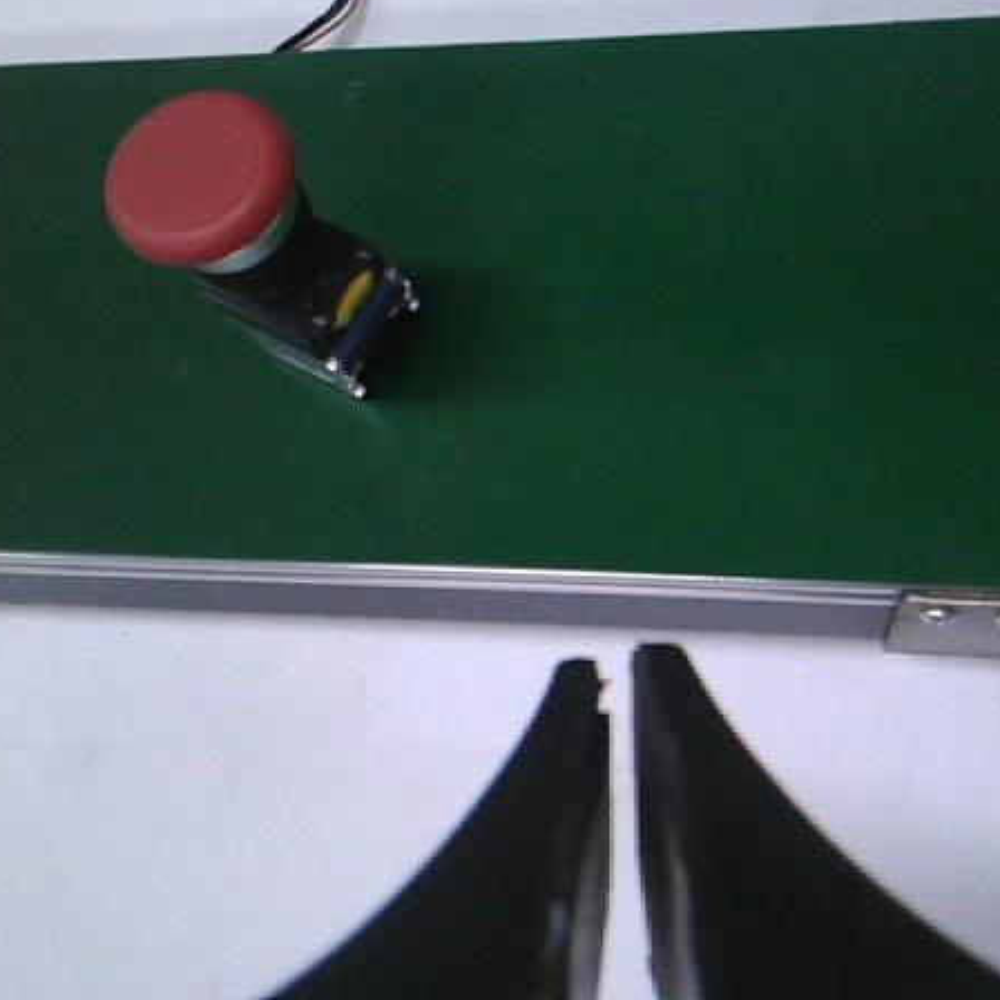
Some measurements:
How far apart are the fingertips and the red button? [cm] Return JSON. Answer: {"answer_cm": 14.2}
